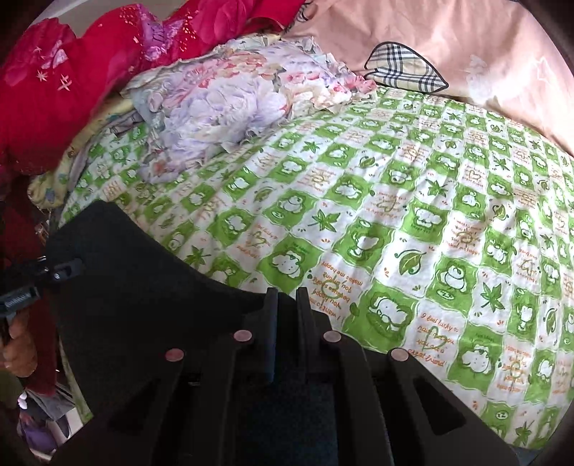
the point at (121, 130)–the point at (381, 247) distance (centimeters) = 47
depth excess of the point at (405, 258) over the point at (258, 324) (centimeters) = 5
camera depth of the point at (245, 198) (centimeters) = 22
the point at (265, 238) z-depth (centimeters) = 18
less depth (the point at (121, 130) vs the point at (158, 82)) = point at (158, 82)
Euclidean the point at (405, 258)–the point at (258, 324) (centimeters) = 11
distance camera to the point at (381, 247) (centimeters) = 15
